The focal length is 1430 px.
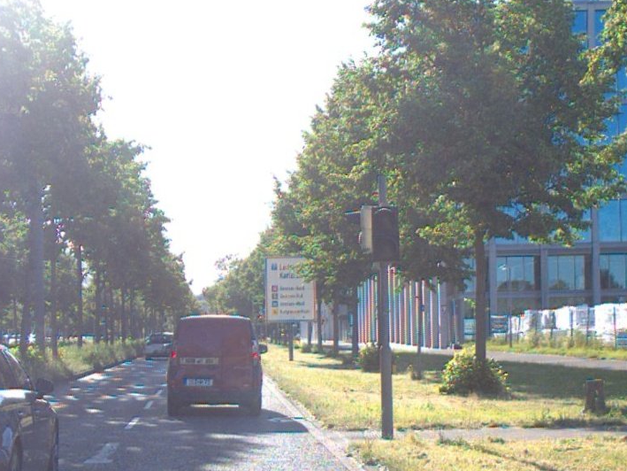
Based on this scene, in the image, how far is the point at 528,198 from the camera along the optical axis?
32.9 m

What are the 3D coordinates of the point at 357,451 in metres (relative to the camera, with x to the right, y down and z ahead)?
(0.55, 2.56, 17.67)

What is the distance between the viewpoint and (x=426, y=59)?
3333cm

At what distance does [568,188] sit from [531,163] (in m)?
1.56

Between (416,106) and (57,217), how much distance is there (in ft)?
75.0

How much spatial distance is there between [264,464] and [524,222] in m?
15.9

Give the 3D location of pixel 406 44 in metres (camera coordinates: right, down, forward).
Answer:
(2.12, -4.14, 33.12)

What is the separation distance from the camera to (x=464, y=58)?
32.5 metres

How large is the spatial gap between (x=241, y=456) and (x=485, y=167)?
536 inches

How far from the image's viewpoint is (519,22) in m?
33.4

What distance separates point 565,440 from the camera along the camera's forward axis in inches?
764

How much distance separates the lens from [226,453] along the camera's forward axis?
1856 centimetres

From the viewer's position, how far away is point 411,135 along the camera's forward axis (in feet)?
103

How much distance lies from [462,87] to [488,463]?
18.7 m

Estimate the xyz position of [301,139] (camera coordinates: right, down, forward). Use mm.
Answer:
(-550, -3996, 62855)

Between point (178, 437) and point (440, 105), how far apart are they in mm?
12267

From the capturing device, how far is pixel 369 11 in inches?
1351

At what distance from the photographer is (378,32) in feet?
114
